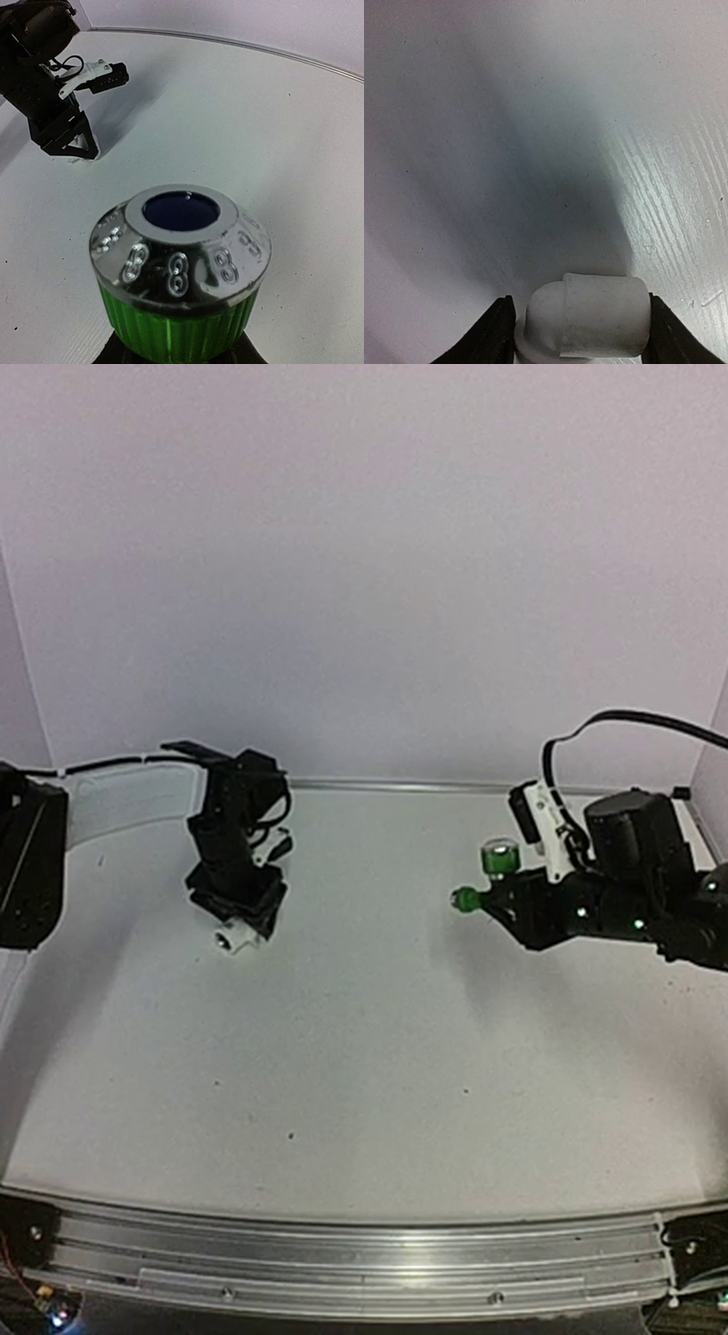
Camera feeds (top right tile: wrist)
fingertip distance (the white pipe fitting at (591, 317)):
19mm
